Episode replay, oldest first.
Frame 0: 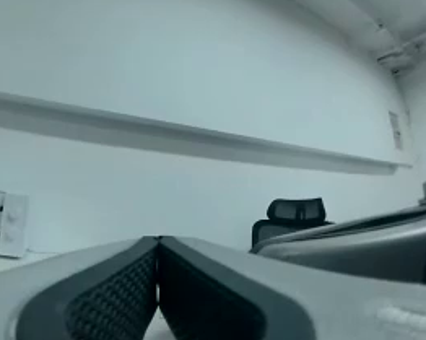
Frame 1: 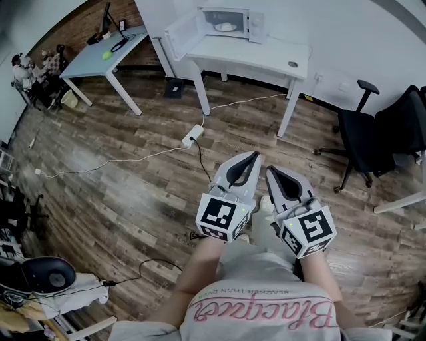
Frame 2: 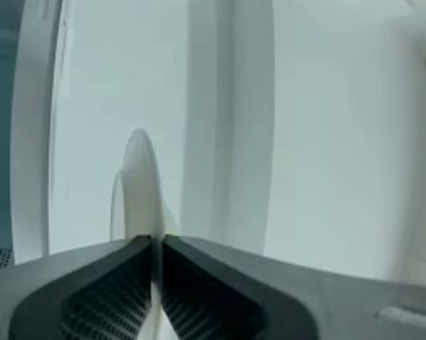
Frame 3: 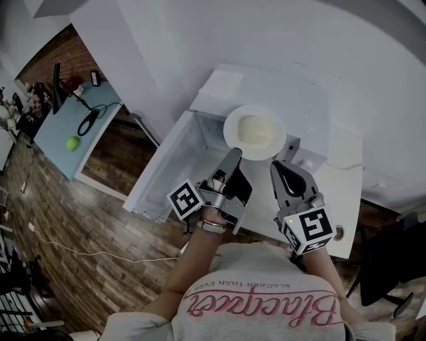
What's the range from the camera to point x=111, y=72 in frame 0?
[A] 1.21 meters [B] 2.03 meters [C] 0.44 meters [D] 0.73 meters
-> A
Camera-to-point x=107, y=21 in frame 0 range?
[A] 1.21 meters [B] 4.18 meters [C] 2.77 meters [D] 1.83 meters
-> A
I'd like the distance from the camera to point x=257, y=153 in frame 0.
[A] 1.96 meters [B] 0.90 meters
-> A
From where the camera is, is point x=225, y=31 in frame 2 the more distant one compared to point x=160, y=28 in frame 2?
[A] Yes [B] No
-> A
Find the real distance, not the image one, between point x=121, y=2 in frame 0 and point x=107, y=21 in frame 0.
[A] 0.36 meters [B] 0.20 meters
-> B
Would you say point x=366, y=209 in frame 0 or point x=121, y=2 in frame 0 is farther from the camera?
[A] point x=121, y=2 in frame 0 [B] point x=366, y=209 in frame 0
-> B
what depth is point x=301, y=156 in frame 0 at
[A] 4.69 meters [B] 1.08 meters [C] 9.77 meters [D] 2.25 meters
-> D
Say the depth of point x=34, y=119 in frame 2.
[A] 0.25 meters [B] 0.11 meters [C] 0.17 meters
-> C
